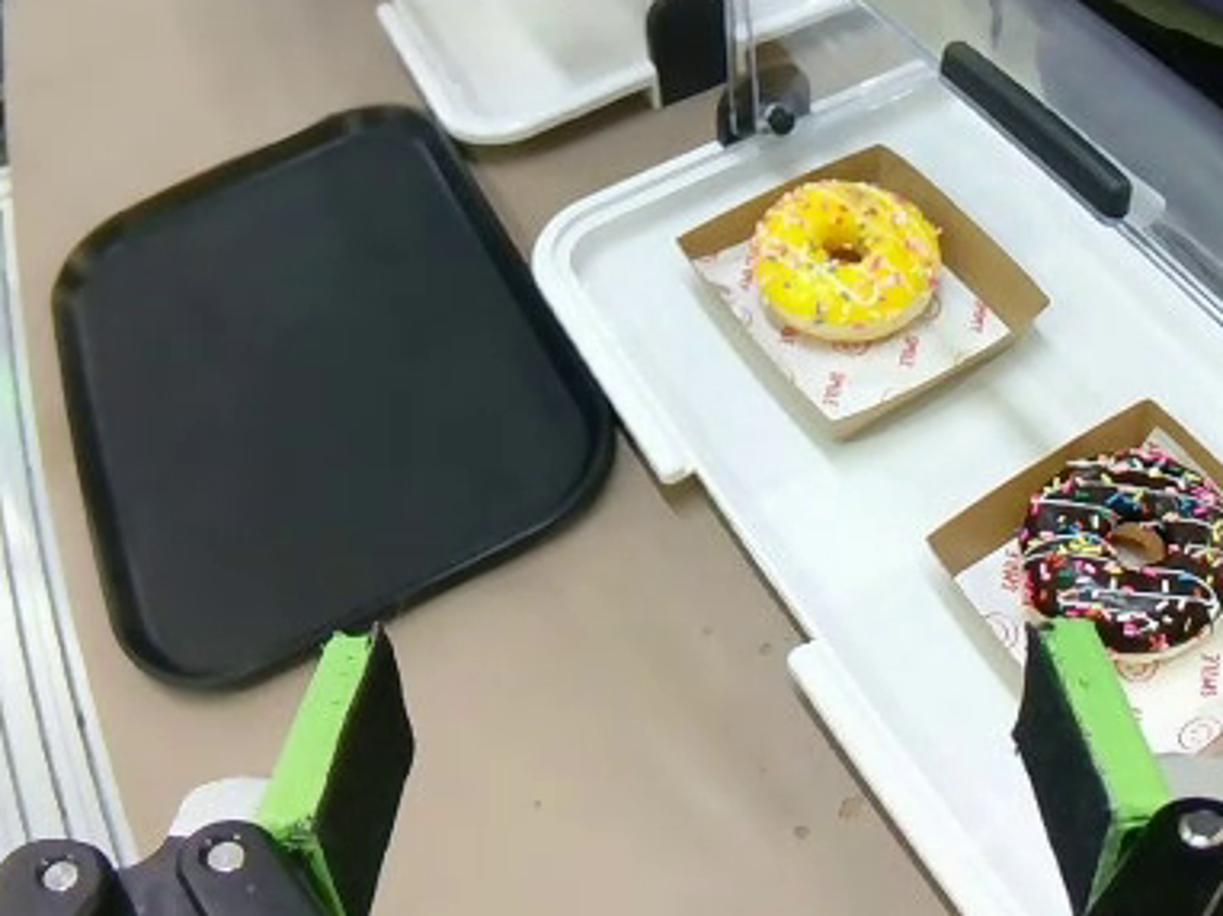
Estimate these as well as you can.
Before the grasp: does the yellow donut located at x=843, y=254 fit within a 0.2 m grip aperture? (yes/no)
Yes
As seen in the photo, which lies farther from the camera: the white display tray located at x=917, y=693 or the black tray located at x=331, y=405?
black tray
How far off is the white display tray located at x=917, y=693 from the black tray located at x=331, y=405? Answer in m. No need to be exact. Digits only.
0.33
